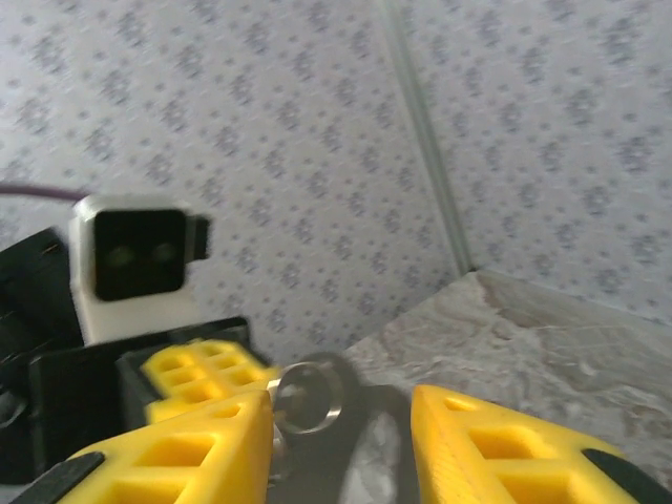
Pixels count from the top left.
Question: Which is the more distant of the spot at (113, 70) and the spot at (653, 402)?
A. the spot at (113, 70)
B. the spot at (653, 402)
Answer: A

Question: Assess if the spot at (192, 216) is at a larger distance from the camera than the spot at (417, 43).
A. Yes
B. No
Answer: B

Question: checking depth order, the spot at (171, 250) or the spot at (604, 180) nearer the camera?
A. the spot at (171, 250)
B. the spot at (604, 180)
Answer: A

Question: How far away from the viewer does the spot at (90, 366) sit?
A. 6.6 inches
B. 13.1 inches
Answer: A

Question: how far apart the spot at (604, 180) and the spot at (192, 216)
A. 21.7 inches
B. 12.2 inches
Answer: A

